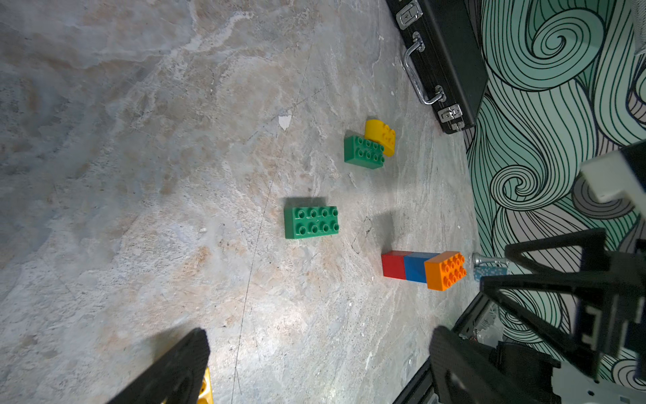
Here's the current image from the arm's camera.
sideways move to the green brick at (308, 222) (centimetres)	1.2 left
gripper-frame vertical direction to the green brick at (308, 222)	down
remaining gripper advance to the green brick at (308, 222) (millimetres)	155
